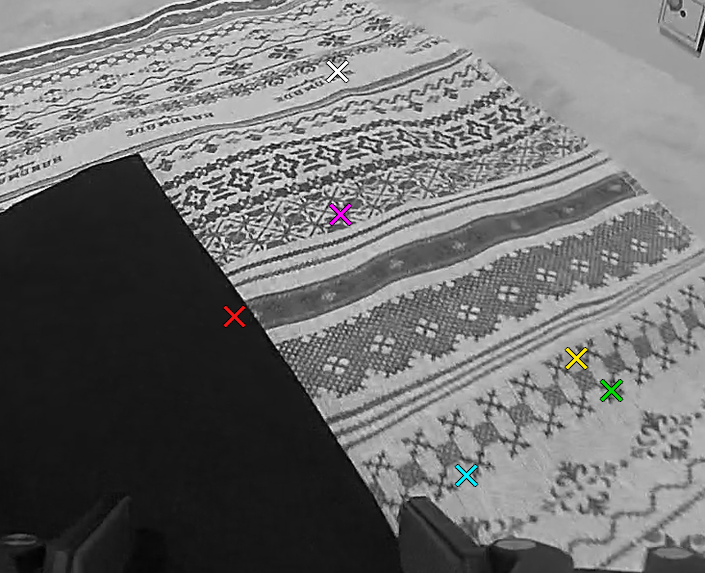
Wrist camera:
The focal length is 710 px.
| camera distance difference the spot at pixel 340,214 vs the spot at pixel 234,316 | 4cm |
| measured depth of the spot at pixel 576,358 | 19cm |
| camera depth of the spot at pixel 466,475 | 17cm |
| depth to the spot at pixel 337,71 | 33cm |
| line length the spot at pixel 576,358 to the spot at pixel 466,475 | 5cm |
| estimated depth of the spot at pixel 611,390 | 18cm |
